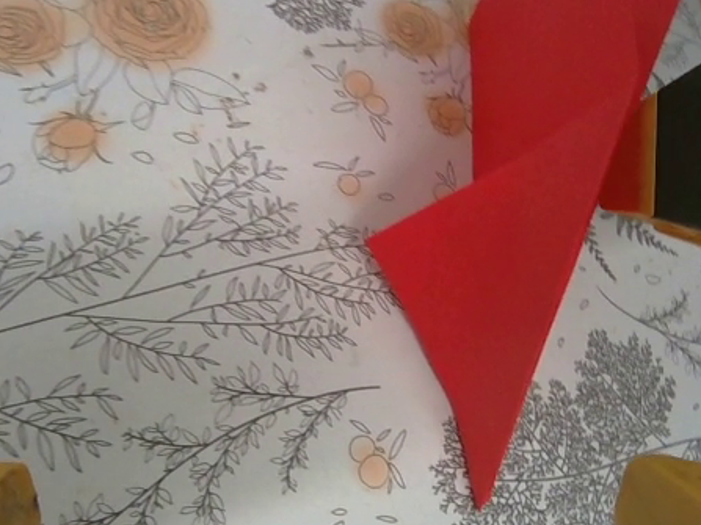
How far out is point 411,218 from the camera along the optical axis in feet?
0.63

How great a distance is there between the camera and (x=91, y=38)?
0.621 feet

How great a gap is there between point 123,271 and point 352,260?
74 mm

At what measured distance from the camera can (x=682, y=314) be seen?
10.61 inches

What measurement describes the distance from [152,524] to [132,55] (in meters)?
0.14

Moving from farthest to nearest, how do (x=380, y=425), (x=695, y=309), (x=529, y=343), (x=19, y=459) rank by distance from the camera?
(x=695, y=309)
(x=380, y=425)
(x=529, y=343)
(x=19, y=459)

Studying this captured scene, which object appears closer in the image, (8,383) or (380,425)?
(8,383)

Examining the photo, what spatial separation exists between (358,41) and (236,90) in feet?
0.19

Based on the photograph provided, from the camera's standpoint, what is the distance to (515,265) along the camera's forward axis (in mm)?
169

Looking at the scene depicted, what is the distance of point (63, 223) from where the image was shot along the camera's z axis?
16.9cm

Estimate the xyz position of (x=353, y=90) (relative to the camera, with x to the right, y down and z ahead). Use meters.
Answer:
(0.001, -0.064, 0.228)

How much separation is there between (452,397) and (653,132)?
0.323ft

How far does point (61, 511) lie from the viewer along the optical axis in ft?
0.49

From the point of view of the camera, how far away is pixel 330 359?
0.631 feet

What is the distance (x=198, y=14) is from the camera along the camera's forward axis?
20.9 centimetres

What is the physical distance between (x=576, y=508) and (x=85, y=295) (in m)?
0.17

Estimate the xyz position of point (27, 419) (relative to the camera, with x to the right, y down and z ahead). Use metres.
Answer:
(-0.082, 0.040, 0.151)

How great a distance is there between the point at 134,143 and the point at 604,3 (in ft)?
0.45

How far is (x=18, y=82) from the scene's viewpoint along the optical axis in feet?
0.57

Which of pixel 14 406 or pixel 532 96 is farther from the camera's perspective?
pixel 532 96

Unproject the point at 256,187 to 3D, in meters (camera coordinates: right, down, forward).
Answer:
(-0.031, -0.024, 0.199)

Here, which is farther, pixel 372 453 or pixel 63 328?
pixel 372 453

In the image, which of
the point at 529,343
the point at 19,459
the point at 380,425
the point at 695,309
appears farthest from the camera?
the point at 695,309
